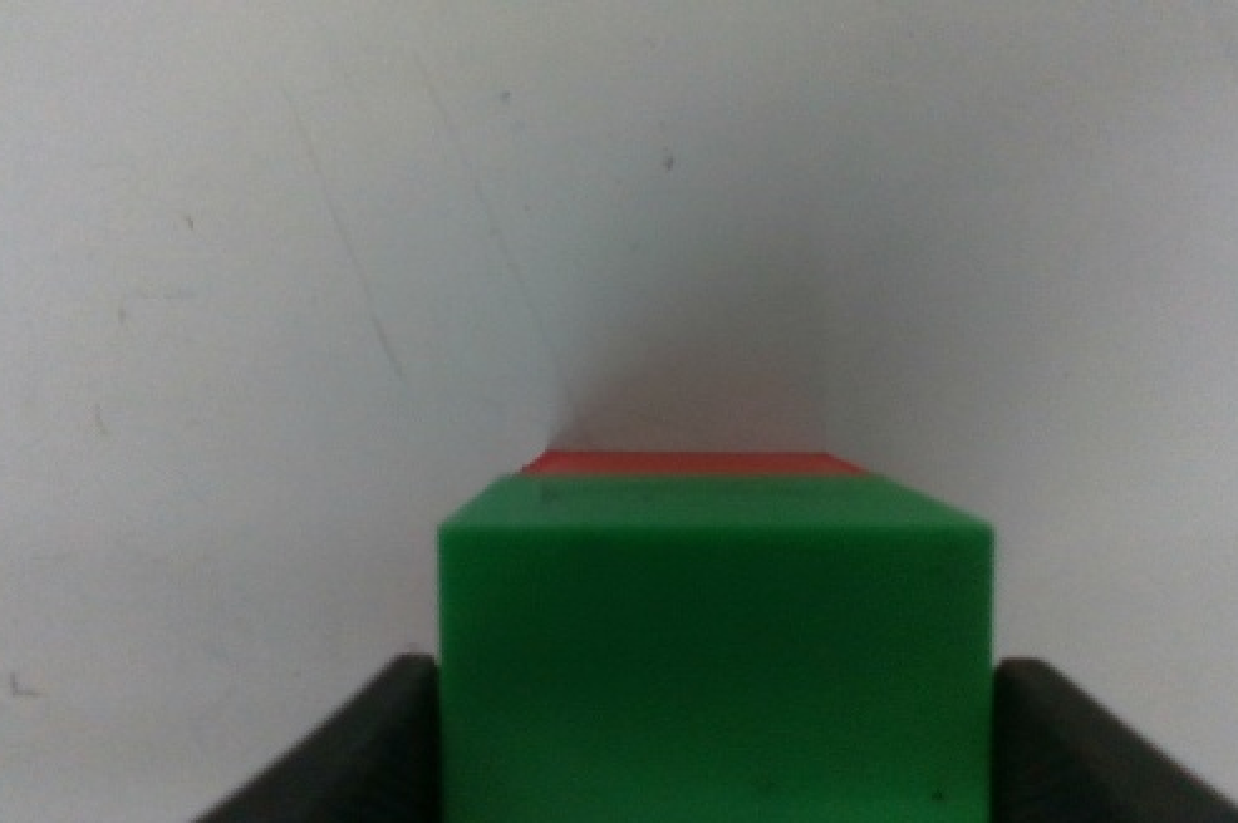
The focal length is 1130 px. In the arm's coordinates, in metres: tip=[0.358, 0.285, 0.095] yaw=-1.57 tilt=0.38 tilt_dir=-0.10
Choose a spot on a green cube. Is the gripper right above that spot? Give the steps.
Green cube: at (719, 678)
Spot straight below the gripper: (701, 763)
Gap right in the picture ≈ 0.001 m
Gap up in the picture ≈ 0.011 m
Picture right, in the arm's axes = (cos(yaw), sin(yaw)) = (cos(-1.57), sin(-1.57)) = (0.001, -1.000)
Picture up, in the arm's axes = (-sin(yaw), cos(yaw)) = (1.000, 0.001)
Move = gap right × picture right + gap up × picture up = 0.001 × (0.001, -1.000) + 0.011 × (1.000, 0.001) = (0.011, -0.001) m
Goal = tip + move = (0.358, 0.285) + (0.011, -0.001) = (0.369, 0.284) m
Distance to move = √(0.011² + (-0.001)²) = 0.011 m
Lined up (within 0.02 m)? 0.011 < 0.02, so yes
